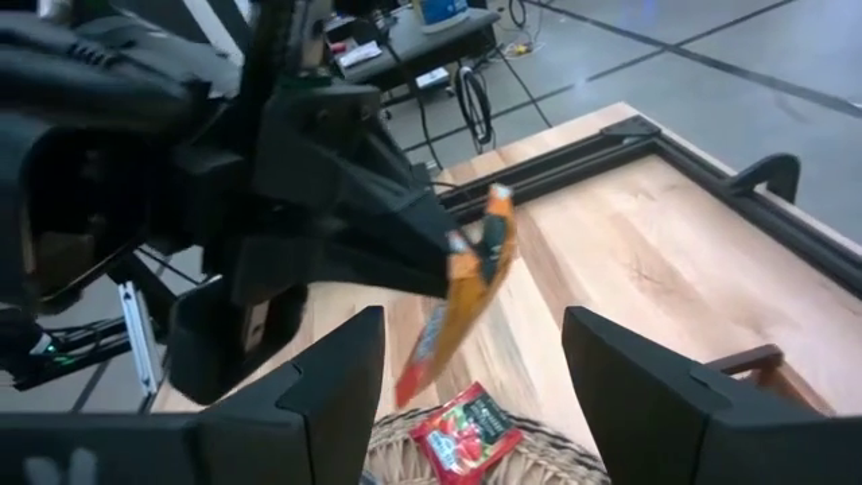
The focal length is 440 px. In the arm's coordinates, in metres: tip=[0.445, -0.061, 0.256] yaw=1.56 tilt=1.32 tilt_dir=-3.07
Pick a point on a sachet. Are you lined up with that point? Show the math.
Sachet: pixel (465, 288)
Where the gripper would land if lowered vertically: below the image
Offset right in the image ≈ -0.001 m
Offset up in the image ≈ 0.014 m
Image right, in the arm's axes = (cos(yaw), sin(yaw)) = (cos(1.56), sin(1.56)) = (0.011, 1.000)
Image up, in the arm's axes = (-sin(yaw), cos(yaw)) = (-1.000, 0.011)
Move = offset right · image right + offset up · image up = -0.001 · (0.011, 1.000) + 0.014 · (-1.000, 0.011) = (-0.014, -0.001) m
New position = tip + move = (0.445, -0.061) + (-0.014, -0.001) = (0.431, -0.062) m
Length of the move = √((-0.014)² + (-0.001)²) = 0.014 m
Lined up (within 0.02 m)? 0.014 < 0.02, so yes
